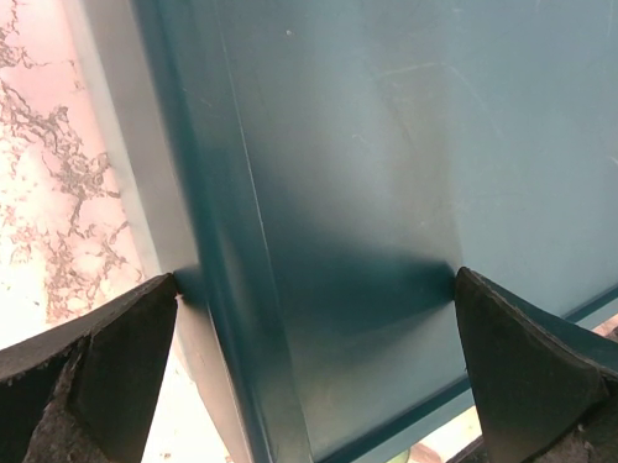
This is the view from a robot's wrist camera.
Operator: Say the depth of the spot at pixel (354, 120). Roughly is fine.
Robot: The camera is 5 in from the spot at pixel (354, 120).
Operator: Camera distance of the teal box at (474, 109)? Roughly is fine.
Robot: Depth: 5 in.
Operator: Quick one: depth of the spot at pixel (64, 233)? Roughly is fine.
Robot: Approximately 9 in.
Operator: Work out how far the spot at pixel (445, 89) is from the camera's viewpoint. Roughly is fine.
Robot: Depth: 5 in.
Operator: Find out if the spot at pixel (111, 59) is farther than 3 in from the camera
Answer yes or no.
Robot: yes
